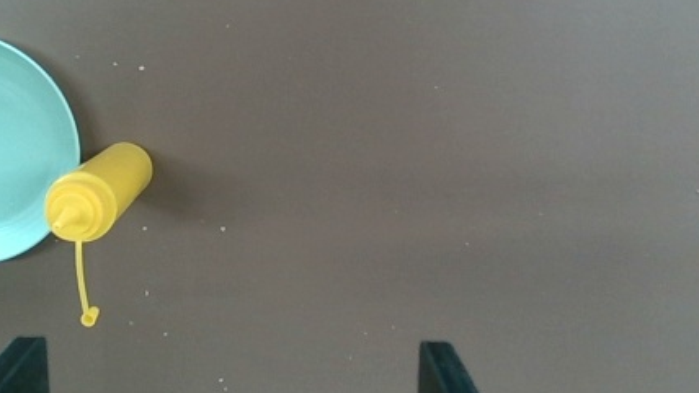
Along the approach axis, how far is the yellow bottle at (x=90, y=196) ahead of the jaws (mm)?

244 mm

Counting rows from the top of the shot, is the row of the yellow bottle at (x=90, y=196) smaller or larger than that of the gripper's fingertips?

smaller

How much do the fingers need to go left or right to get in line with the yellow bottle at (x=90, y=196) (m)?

0.110 m left

